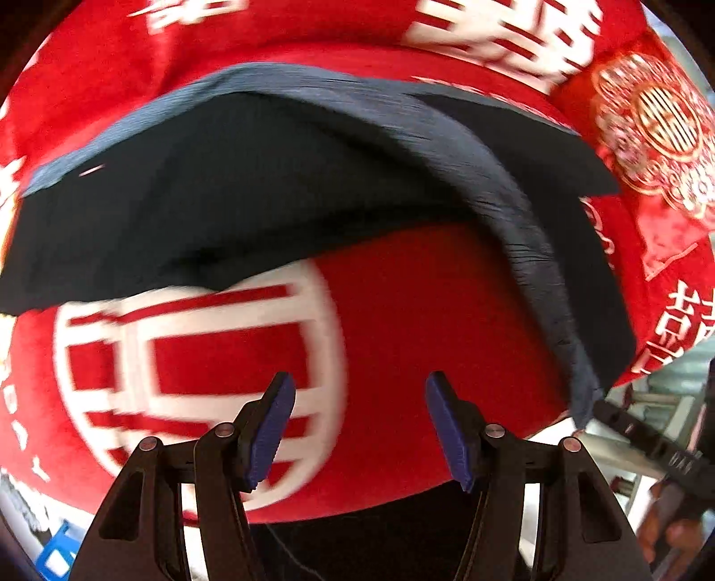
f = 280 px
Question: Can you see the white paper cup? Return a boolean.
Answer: False

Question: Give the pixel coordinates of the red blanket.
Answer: (423, 312)

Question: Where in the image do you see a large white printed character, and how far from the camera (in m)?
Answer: (195, 357), 0.128 metres

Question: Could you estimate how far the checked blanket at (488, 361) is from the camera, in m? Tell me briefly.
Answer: I can't spot any checked blanket.

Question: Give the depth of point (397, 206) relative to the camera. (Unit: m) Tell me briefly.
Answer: Point (397, 206) lies at roughly 0.161 metres from the camera.

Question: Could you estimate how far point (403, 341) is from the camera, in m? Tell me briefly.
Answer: The distance between the lens and point (403, 341) is 0.149 metres.

